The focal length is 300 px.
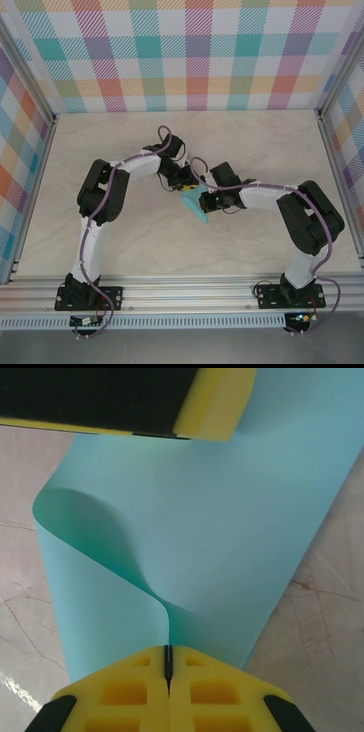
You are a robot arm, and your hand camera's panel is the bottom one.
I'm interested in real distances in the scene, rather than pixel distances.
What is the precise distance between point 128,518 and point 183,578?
0.029 m

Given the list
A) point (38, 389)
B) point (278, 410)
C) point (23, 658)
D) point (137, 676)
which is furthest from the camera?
point (23, 658)

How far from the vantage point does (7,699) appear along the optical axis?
5.03 inches

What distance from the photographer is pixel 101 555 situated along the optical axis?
0.111m

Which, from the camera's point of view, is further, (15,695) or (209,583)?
(15,695)

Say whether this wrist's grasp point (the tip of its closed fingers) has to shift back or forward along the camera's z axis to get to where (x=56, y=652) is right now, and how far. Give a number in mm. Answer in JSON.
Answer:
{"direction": "forward", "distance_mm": 26}

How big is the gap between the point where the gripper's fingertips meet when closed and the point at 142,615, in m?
0.020

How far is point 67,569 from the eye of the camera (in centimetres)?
11.4

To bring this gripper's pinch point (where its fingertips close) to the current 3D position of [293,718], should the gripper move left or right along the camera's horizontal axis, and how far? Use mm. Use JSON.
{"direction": "right", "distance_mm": 24}

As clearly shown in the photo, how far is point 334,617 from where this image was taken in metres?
0.086

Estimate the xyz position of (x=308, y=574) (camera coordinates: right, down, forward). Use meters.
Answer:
(0.037, 0.007, 0.088)

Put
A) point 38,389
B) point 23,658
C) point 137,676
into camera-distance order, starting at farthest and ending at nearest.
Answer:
point 23,658, point 137,676, point 38,389

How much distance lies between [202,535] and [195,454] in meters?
0.027

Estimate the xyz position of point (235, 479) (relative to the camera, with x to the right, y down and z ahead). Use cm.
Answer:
(1.7, -2.2, 9.4)

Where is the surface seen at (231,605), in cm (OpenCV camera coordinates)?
(1.6, 1.8, 9.5)

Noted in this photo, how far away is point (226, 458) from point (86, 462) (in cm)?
5.4

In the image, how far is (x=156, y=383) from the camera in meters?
0.045

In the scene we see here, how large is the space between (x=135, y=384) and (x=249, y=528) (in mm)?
60

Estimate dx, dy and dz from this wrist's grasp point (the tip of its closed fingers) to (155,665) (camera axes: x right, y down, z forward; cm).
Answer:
(-0.3, -0.6, -1.7)

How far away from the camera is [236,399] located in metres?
0.070

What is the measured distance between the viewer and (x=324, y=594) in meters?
0.087

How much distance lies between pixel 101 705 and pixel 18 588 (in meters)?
0.085

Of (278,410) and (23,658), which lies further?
(23,658)

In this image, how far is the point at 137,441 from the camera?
4.15 inches

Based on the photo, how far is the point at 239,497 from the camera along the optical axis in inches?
3.70

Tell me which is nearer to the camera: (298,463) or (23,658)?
(298,463)

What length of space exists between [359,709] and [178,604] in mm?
58
